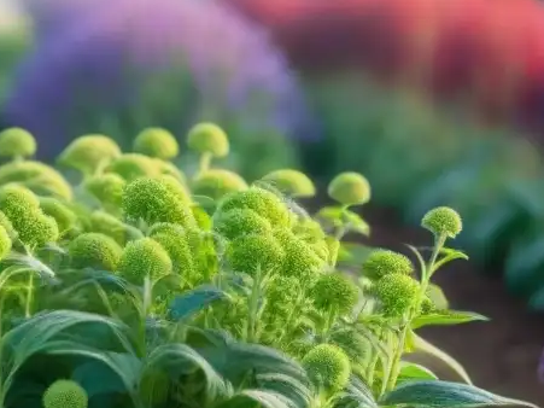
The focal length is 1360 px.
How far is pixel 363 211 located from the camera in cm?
693

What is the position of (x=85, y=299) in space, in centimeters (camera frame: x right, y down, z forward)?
(-32, 17, 234)

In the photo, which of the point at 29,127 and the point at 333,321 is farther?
the point at 29,127

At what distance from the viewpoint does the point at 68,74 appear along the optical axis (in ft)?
24.6

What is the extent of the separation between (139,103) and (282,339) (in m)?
5.28

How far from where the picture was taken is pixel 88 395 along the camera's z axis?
2143 mm

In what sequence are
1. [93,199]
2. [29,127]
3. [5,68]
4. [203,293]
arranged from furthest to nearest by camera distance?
[5,68] → [29,127] → [93,199] → [203,293]

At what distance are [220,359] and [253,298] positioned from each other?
0.11 meters

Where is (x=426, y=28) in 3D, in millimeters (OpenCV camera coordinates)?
(883, -1008, 7872)

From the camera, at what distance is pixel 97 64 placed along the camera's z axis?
7506mm

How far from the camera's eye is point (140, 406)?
6.79 feet

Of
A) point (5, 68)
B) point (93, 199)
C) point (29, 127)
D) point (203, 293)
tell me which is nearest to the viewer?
point (203, 293)

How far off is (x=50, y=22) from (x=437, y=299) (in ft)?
39.6

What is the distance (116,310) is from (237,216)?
1.30ft

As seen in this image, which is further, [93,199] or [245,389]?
[93,199]

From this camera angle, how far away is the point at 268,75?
747cm

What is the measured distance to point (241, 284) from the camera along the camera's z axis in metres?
2.16

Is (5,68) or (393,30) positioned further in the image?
(5,68)

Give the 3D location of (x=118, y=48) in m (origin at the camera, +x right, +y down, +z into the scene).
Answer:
(-0.86, -0.87, 7.58)

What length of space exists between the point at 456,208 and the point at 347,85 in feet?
8.07

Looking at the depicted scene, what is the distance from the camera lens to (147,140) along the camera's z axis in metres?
2.71

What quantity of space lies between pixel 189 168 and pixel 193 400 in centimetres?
200

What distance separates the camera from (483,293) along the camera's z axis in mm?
5404
